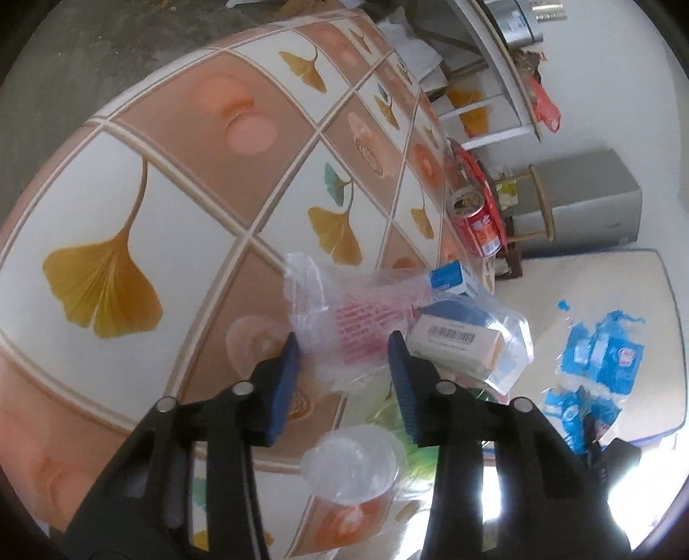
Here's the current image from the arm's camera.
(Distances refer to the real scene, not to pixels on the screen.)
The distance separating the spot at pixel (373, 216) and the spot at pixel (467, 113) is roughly 193 centimeters.
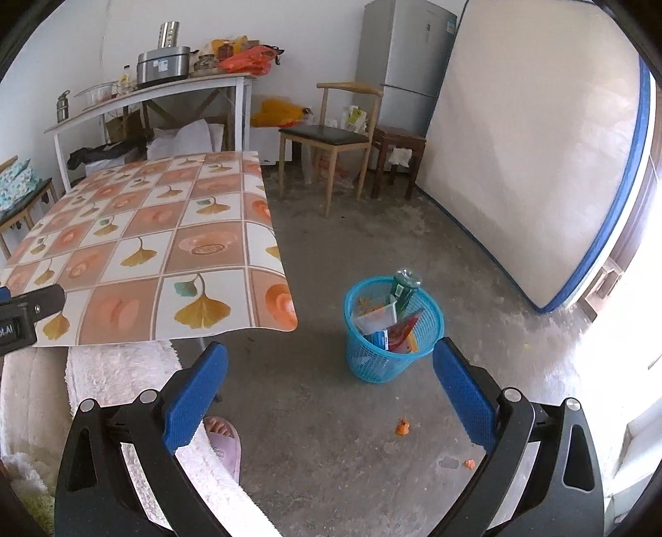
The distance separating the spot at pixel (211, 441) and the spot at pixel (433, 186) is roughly 188 centimeters.
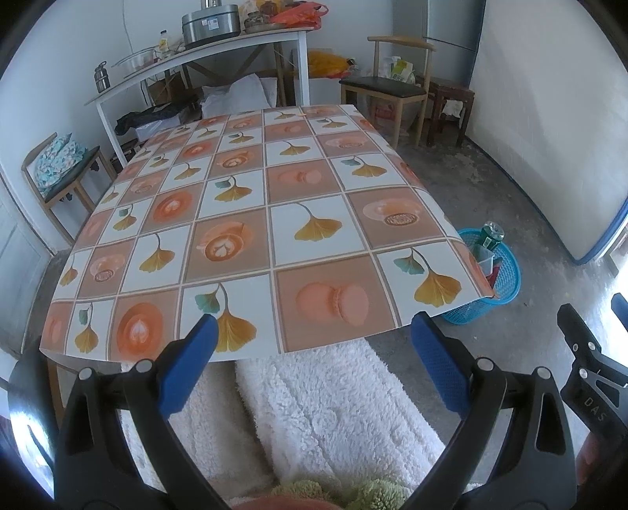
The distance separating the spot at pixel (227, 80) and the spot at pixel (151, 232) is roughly 171 centimeters.
